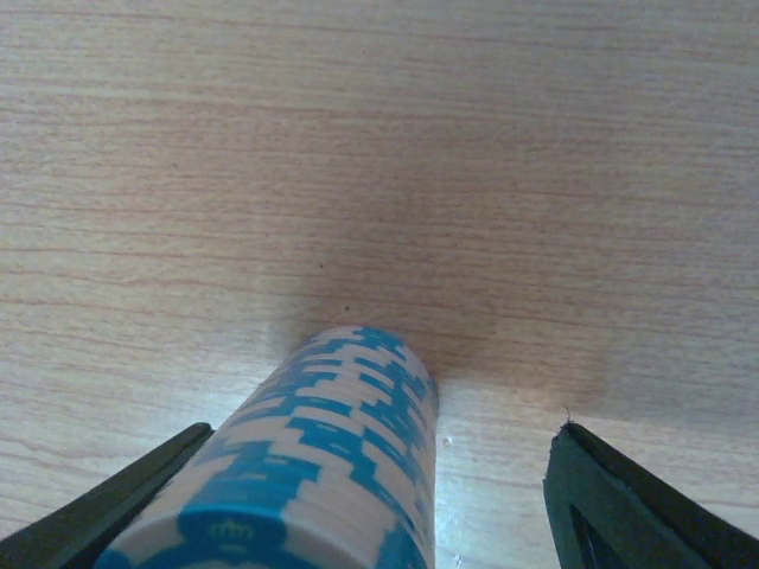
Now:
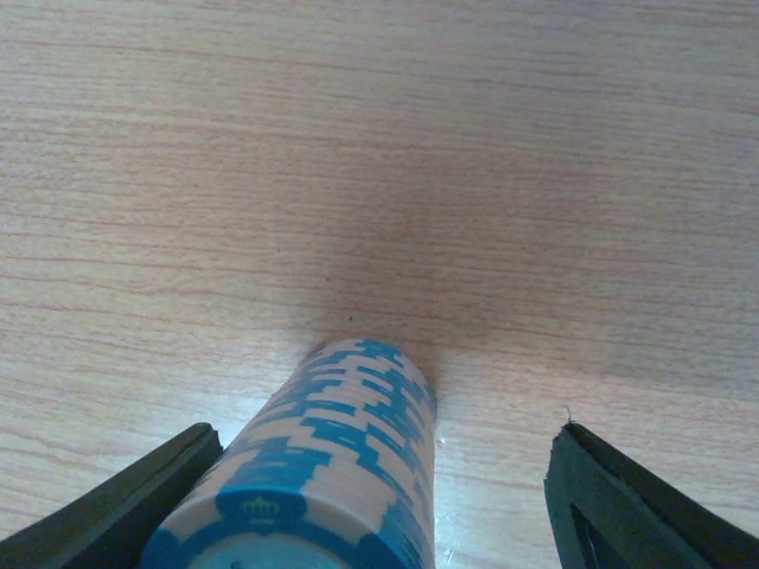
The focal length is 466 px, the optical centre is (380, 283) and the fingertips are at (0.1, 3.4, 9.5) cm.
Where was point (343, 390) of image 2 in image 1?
[338, 385]
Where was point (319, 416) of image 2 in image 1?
[309, 417]
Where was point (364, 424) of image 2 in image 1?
[360, 427]
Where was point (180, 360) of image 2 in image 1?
[165, 356]
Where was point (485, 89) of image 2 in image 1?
[493, 49]
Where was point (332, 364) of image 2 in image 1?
[327, 354]
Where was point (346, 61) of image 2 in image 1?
[336, 21]
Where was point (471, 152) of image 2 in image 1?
[477, 121]
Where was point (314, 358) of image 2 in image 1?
[307, 346]
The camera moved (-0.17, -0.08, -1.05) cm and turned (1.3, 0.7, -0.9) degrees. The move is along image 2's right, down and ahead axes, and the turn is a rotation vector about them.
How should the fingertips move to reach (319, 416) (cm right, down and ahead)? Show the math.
Same point in image 1: (309, 417)
Lens distortion: small
With the camera's turn undone = (309, 417) rotated by (-1.3, -0.7, 0.9) degrees = (300, 428)
Disparity in x = 300 - 319 = -19 px
Pixels from centre = 300 - 380 = -80 px
Depth = (focal length × move right - pixels from centre × move ahead) / disparity = (466 × (-0.17) - (-80) × (-1.05)) / (-19) = (-79.22 - 84) / (-19) = -163.22 / (-19) = 8.6 cm
Right of the camera = (x - centre x) × depth / focal length = (319 - 380) × 8.6 / 466 = -1.1 cm
Down from the camera = (y - centre y) × depth / focal length = (416 - 283) × 8.6 / 466 = 2.5 cm
Offset = (right, down, depth) - fingertips = (-1.1, 2.5, 8.6) - (0.1, 3.4, 9.5) = (-1.2, -0.9, -0.9) cm
Would the fingertips close on that exact spot? maybe
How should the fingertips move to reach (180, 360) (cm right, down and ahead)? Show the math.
Same point in image 1: (165, 356)
Lens distortion: small
With the camera's turn undone = (165, 356) rotated by (-1.3, -0.7, 0.9) degrees = (156, 364)
Disparity in x = 156 - 180 = -24 px
Pixels from centre = 156 - 380 = -224 px
Depth = (focal length × move right - pixels from centre × move ahead) / disparity = (466 × (-0.17) - (-224) × (-1.05)) / (-24) = (-79.22 - 235.2) / (-24) = -314.42 / (-24) = 13.1 cm
Right of the camera = (x - centre x) × depth / focal length = (180 - 380) × 13.1 / 466 = -5.6 cm
Down from the camera = (y - centre y) × depth / focal length = (360 - 283) × 13.1 / 466 = 2.2 cm
Offset = (right, down, depth) - fingertips = (-5.6, 2.2, 13.1) - (0.1, 3.4, 9.5) = (-5.7, -1.2, 3.6) cm
Would the fingertips close on that exact spot? no
